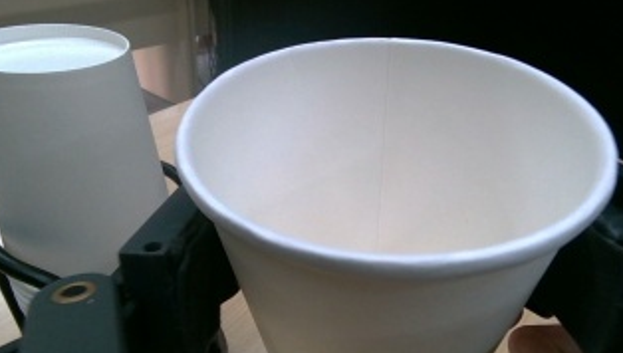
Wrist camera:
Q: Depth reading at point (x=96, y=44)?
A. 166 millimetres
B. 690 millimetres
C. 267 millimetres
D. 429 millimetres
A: A
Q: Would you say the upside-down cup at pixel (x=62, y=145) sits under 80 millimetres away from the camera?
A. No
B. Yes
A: A
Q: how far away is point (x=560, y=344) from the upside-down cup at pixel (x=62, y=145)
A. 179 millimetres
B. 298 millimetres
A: A
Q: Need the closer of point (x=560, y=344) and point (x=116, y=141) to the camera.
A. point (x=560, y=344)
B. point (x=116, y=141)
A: A
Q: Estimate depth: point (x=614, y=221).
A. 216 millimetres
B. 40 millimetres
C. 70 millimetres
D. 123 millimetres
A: C
